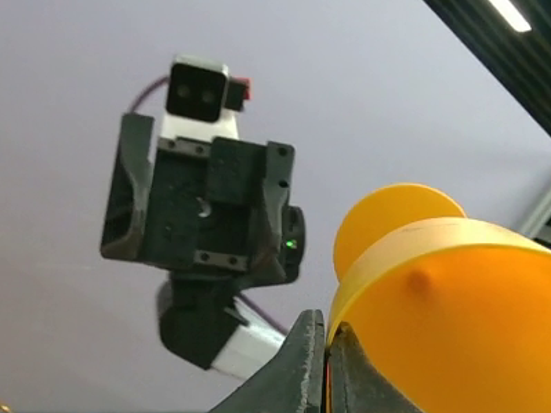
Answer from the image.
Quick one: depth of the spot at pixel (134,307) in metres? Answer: 0.803 m
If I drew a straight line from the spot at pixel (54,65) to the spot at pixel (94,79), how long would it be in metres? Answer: 0.048 m
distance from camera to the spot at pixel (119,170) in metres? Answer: 0.368 m
